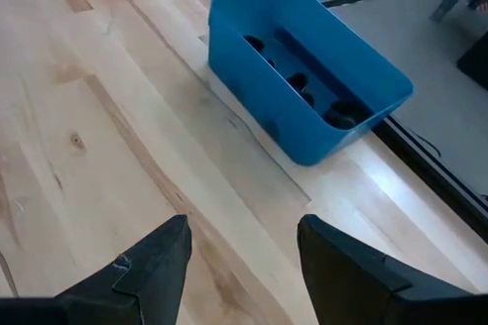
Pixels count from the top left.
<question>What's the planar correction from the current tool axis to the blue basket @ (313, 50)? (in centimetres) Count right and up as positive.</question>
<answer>[10.0, 6.0]</answer>
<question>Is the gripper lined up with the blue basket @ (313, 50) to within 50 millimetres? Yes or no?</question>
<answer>No</answer>
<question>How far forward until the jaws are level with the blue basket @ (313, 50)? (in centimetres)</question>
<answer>30.6</answer>
